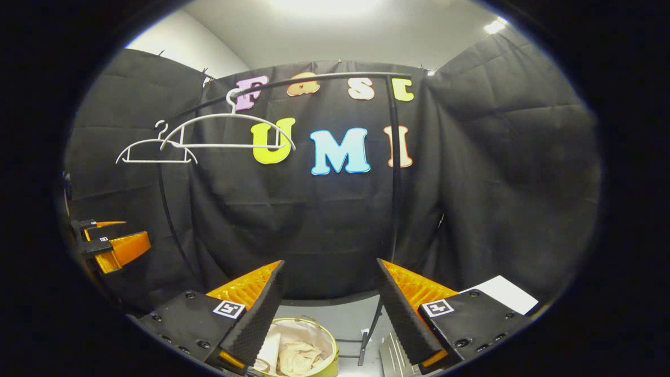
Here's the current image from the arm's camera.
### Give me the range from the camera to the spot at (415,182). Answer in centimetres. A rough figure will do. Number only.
101

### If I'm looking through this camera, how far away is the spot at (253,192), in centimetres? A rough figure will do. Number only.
100

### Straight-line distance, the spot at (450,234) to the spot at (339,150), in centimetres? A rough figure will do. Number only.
85

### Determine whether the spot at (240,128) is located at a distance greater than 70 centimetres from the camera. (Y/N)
Y.

